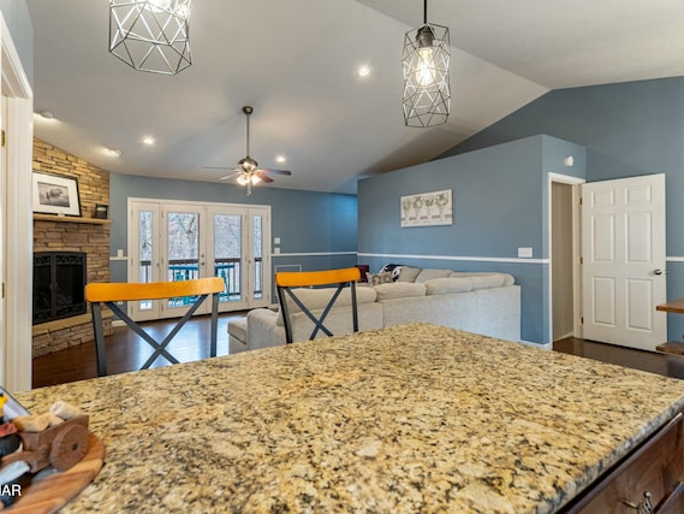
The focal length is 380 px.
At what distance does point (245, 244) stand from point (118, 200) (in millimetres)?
2160

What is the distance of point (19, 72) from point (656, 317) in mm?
5768

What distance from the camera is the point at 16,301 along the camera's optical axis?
6.81 ft

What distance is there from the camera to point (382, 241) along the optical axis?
22.1ft

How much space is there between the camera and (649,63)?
3.80 metres

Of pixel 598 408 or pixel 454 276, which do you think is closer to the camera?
pixel 598 408

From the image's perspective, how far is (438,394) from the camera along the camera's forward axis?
0.82 meters

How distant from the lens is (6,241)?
206 cm

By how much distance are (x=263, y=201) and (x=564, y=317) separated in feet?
17.9

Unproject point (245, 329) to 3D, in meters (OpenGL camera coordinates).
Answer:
(-0.88, -0.66, -3.50)

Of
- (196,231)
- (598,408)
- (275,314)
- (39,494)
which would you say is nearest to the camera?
(39,494)

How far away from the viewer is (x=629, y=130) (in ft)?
14.6

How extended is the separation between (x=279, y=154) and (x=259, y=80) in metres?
1.90

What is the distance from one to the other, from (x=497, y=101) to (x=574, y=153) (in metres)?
1.31

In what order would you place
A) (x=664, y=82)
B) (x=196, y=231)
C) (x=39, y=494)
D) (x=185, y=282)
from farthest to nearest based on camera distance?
(x=196, y=231)
(x=664, y=82)
(x=185, y=282)
(x=39, y=494)

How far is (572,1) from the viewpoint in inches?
111

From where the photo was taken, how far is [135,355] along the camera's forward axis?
431 cm

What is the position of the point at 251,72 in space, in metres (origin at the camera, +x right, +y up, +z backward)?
(-0.93, 1.90, -3.95)

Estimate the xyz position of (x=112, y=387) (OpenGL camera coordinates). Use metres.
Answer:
(-0.54, -0.30, -0.90)

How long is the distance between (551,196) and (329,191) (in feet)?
15.0

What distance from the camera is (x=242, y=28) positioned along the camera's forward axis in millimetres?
3357

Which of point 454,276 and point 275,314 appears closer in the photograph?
point 275,314

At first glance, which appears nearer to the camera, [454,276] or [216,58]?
[216,58]
